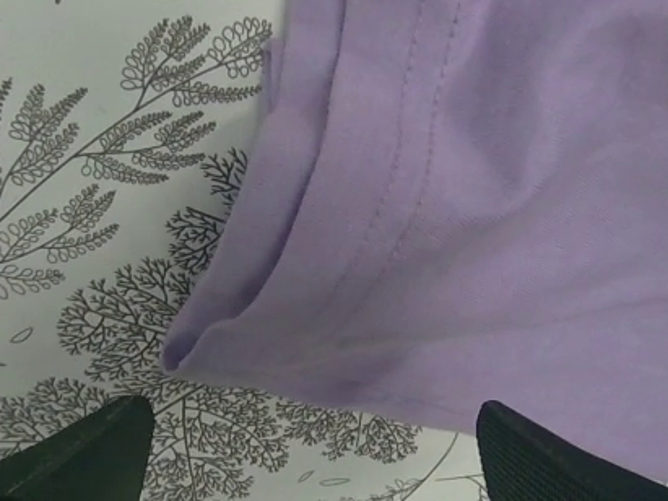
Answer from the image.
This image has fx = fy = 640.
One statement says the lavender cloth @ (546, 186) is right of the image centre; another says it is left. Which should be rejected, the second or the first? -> the second
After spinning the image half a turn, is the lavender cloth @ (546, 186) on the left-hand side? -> yes
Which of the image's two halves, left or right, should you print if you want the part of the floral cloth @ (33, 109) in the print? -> left
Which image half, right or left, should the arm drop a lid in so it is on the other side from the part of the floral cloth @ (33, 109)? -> right
